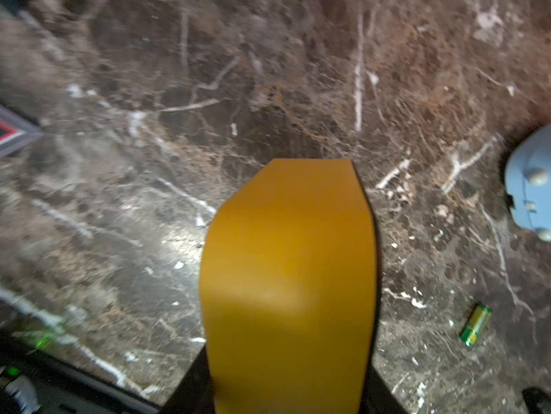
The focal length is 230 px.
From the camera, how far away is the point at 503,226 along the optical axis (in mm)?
253

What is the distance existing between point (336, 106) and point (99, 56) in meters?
0.18

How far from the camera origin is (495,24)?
19.7 centimetres

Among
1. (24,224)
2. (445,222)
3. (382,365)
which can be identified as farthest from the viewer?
(382,365)

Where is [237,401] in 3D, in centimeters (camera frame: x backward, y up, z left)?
(-5.9, -4.6, 1.0)

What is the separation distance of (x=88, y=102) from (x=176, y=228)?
108 millimetres

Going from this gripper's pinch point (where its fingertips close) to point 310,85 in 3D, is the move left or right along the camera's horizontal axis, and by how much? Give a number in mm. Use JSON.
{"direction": "right", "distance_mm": 27}

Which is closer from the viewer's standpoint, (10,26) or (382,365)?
(10,26)

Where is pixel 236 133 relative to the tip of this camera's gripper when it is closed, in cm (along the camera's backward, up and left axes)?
(-9.4, 10.5, 3.4)

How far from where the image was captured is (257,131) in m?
0.19

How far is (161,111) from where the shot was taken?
17.9 cm

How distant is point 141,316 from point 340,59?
10.85 inches

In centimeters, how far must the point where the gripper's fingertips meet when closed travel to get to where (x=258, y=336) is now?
4.6

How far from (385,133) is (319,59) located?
84 millimetres

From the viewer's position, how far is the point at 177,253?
209 mm

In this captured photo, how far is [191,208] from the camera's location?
7.93 inches

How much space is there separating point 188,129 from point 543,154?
30.4 centimetres

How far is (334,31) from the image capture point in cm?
18.1

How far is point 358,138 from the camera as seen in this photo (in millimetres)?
205

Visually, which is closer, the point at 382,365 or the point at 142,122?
the point at 142,122

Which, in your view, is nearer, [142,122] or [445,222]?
[142,122]

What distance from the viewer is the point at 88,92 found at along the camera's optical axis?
170mm

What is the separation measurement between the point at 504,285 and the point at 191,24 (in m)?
0.41

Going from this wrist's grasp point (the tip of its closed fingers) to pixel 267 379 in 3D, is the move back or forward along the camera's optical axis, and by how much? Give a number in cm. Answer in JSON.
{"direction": "back", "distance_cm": 3.9}

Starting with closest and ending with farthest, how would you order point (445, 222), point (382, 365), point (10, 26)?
1. point (10, 26)
2. point (445, 222)
3. point (382, 365)

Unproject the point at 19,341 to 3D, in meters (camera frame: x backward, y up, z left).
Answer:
(-0.209, -0.110, 0.223)

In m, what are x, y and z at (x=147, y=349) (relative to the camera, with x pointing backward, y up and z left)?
(-0.229, -0.128, 0.122)
